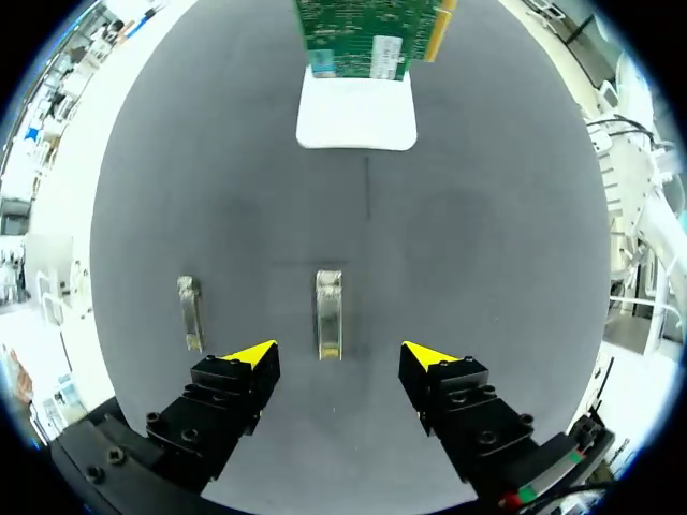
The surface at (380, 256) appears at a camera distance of 5.5 inches.
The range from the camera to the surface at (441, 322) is 5.4 inches.
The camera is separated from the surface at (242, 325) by 5.6 inches.
